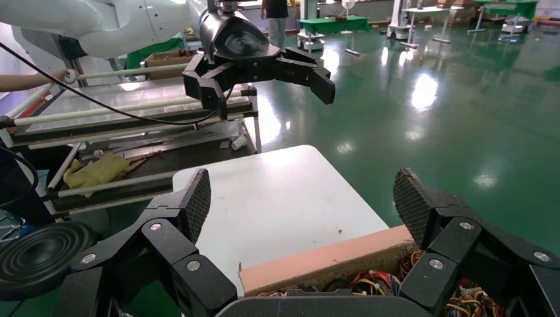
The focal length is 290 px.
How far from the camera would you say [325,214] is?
870mm

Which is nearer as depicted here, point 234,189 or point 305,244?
point 305,244

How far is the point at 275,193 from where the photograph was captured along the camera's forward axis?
956 millimetres

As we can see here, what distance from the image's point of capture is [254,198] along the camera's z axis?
93.8 centimetres

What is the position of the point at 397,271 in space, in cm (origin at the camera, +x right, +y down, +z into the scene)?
(17.5, 16.7, 43.8)

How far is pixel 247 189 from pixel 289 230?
0.776 feet

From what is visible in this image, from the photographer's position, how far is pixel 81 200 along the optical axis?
4.929ft

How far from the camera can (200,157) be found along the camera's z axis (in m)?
1.774

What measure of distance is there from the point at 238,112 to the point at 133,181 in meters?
0.697

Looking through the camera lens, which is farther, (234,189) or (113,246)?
(234,189)

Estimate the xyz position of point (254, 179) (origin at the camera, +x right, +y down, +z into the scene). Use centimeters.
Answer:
(-9.9, 6.3, 102.5)

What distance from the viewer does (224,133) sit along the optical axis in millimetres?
2008

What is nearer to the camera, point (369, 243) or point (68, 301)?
point (68, 301)

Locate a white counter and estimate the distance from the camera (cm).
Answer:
(277, 199), 93.4 cm

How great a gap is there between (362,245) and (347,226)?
0.384 metres

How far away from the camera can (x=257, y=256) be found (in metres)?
0.745

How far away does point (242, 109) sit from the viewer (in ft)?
4.606

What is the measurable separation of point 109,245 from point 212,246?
725 millimetres
